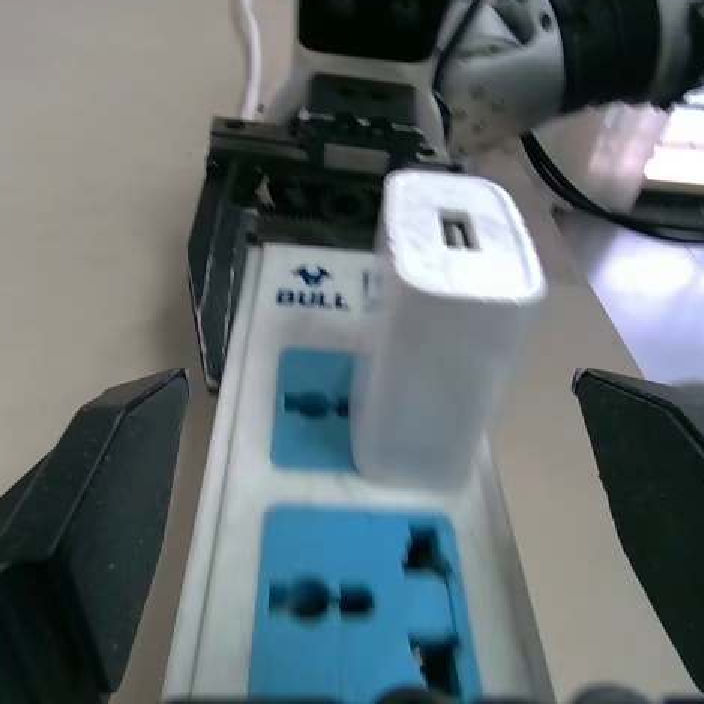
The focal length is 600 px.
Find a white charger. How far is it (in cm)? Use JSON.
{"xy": [446, 335], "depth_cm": 9.1}
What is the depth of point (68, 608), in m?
0.063
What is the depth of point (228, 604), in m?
0.095
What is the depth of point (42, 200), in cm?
23.7
